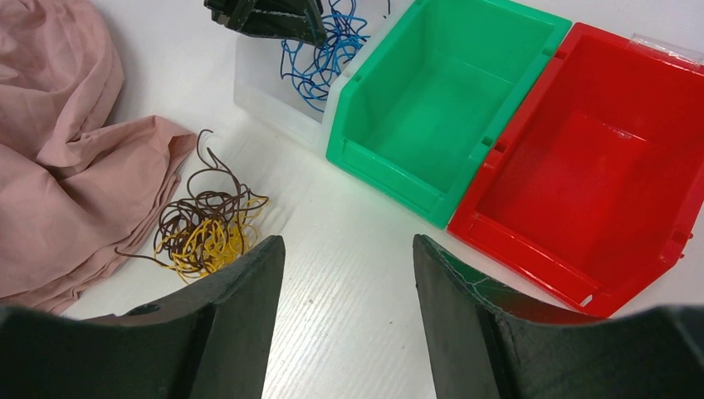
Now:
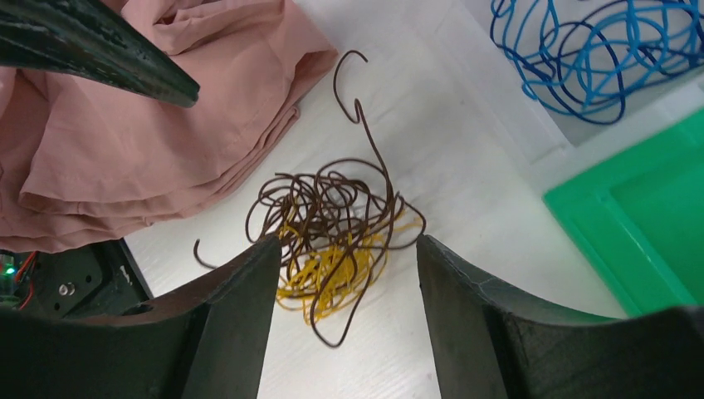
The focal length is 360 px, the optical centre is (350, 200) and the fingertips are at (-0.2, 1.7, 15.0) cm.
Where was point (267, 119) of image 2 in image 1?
[157, 186]
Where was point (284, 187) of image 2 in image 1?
[173, 210]
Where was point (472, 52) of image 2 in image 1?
[268, 106]
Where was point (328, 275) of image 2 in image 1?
[219, 250]
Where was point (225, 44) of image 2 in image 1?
[119, 153]
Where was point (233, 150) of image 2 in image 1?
[138, 215]
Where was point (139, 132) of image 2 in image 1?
[60, 224]
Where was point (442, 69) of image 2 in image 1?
[258, 122]
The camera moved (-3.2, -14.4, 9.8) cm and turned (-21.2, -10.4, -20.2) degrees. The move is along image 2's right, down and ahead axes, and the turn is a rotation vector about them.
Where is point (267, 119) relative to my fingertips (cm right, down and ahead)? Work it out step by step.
In image 1: (157, 186)
Lens distortion: small
Without the rotation = (157, 186) rotated by (21.2, 10.4, 20.2) degrees = (258, -7)
Shift in y = -7 − 119 = -126 px
Pixels from centre = -7 − 200 = -207 px
Depth = (focal length × move down − pixels from centre × move ahead) ÷ shift = (360 × (-14.4) − (-207) × 9.8) ÷ (-126) = (-5184 − (-2028.6)) ÷ (-126) = -3155.4 ÷ (-126) = 25.0 cm
Right of the camera = (x − centre x) × depth ÷ focal length = (267 − 350) × 25.0 ÷ 360 = -5.8 cm
Down from the camera = (y − centre y) × depth ÷ focal length = (119 − 200) × 25.0 ÷ 360 = -5.6 cm
Offset = (right, down, depth) − fingertips = (-5.8, -5.6, 25.0) − (-0.2, 1.7, 15.0) = (-5.6, -7.3, 10.0) cm
Would closing now pinch that exact spot? no
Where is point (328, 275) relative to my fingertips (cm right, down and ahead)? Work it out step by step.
In image 1: (219, 250)
Lens distortion: small
Without the rotation = (219, 250) rotated by (21.2, 10.4, 20.2) degrees = (300, 81)
Shift in y = 81 − 275 = -194 px
Pixels from centre = 81 − 200 = -119 px
Depth = (focal length × move down − pixels from centre × move ahead) ÷ shift = (360 × (-14.4) − (-119) × 9.8) ÷ (-194) = (-5184 − (-1166.2)) ÷ (-194) = -4017.8 ÷ (-194) = 20.7 cm
Right of the camera = (x − centre x) × depth ÷ focal length = (328 − 350) × 20.7 ÷ 360 = -1.3 cm
Down from the camera = (y − centre y) × depth ÷ focal length = (275 − 200) × 20.7 ÷ 360 = 4.3 cm
Offset = (right, down, depth) − fingertips = (-1.3, 4.3, 20.7) − (-0.2, 1.7, 15.0) = (-1.1, 2.6, 5.7) cm
Would closing now pinch that exact spot? no
